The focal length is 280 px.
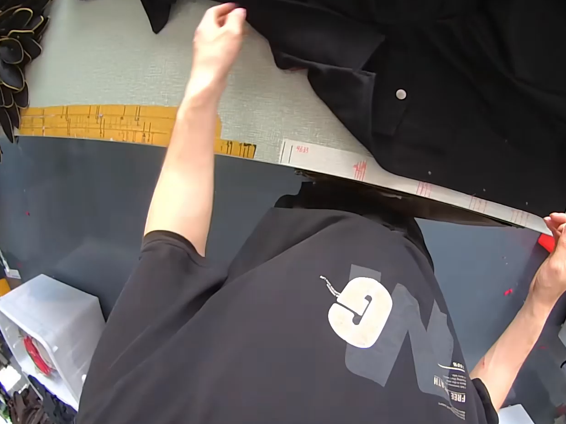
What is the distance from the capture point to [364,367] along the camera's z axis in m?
0.206

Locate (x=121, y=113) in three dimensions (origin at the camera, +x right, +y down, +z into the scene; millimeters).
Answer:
(-301, -184, 437)

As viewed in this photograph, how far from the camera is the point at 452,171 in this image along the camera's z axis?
38.5 centimetres

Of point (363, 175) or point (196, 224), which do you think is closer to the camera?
point (196, 224)

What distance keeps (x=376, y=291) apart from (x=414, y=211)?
0.929 ft

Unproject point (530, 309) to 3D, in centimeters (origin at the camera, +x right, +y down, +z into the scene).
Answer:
(32.9, 12.6, 24.9)

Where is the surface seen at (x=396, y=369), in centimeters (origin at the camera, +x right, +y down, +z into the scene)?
(10.1, 14.2, 21.0)

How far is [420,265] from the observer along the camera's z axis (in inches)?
13.34

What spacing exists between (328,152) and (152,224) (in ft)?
0.881

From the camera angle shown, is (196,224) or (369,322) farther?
(196,224)

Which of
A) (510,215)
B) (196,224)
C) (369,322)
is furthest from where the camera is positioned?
(510,215)

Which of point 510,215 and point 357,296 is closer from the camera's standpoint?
point 357,296

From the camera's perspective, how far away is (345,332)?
0.234 m

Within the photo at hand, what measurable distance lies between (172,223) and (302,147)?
0.726 feet

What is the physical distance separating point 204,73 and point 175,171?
11.4 cm

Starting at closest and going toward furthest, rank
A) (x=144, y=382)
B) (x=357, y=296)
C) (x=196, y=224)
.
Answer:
(x=144, y=382) → (x=357, y=296) → (x=196, y=224)

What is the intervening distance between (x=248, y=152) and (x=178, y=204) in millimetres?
166

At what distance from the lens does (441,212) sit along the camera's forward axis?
491 millimetres

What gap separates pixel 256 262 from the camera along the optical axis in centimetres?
36.8

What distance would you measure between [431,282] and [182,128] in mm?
357

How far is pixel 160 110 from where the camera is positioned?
1.399 feet

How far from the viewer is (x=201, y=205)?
0.321 m

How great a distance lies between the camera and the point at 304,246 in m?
0.343
